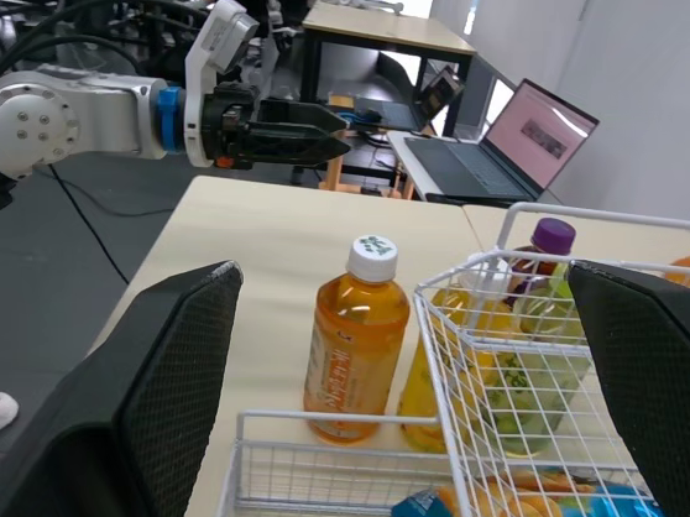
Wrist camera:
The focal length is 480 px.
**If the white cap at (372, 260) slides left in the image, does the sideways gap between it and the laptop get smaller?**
no

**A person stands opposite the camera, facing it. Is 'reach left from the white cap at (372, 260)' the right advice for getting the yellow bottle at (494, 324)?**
yes

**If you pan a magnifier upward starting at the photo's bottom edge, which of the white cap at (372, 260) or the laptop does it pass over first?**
the white cap

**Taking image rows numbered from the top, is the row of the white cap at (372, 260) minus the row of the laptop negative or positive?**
positive

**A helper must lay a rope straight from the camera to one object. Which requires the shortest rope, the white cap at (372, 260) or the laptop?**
the white cap

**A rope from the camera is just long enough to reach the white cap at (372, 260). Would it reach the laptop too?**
no

